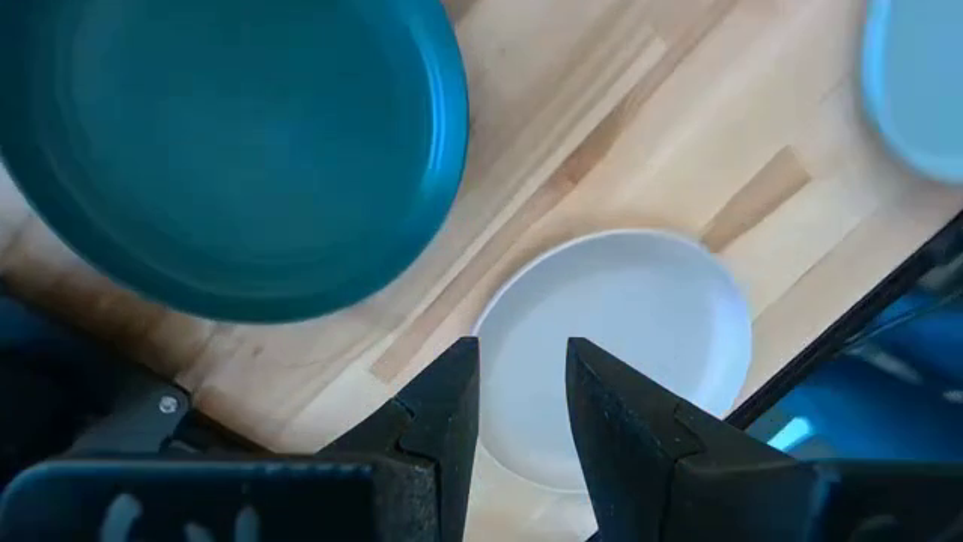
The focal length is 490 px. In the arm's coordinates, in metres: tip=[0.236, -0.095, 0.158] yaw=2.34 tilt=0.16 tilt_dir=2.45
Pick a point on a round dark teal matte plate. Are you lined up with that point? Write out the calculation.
Round dark teal matte plate: at (235, 130)
Where the gripper would land: (452, 210)
Error right in the picture ~ -0.105 m
Error up in the picture ~ 0.044 m
Picture right, in the arm's axes = (cos(yaw), sin(yaw)) = (cos(2.34), sin(2.34)) = (-0.696, 0.718)
Picture up, in the arm's axes = (-sin(yaw), cos(yaw)) = (-0.718, -0.696)
Move = error right * picture right + error up * picture up = -0.105 * (-0.696, 0.718) + 0.044 * (-0.718, -0.696) = (0.041, -0.106) m
New position = tip + move = (0.236, -0.095) + (0.041, -0.106) = (0.277, -0.201) m
Length of the move = sqrt(0.041**2 + (-0.106)**2) = 0.114 m
Lined up (within 0.02 m)? 0.114 >= 0.02, so no
